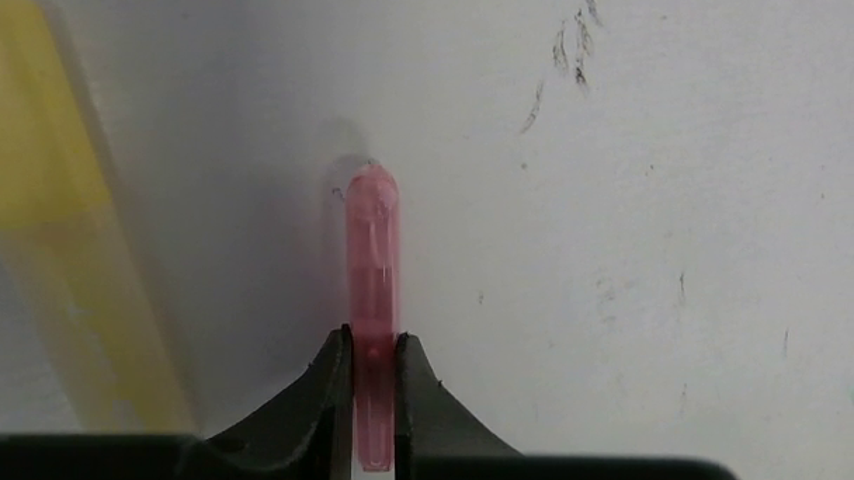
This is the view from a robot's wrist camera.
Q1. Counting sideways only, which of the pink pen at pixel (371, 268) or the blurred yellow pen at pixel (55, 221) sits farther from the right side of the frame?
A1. the blurred yellow pen

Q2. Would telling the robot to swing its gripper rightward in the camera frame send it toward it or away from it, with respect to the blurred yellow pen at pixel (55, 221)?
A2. away from it

